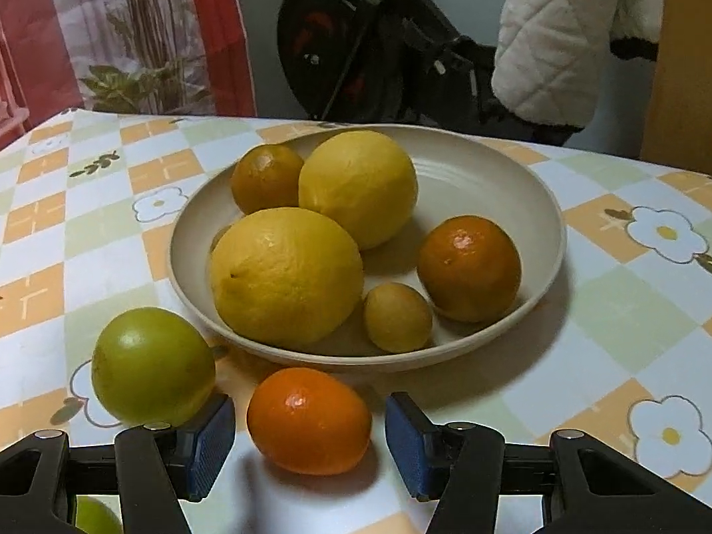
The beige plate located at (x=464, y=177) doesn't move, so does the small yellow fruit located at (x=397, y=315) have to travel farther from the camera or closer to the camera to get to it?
farther

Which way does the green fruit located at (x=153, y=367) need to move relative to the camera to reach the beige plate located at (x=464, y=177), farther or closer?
farther

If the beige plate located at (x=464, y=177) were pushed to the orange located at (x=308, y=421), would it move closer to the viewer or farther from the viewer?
closer

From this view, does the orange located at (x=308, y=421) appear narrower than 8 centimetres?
Yes

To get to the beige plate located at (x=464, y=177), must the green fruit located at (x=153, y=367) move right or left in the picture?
right

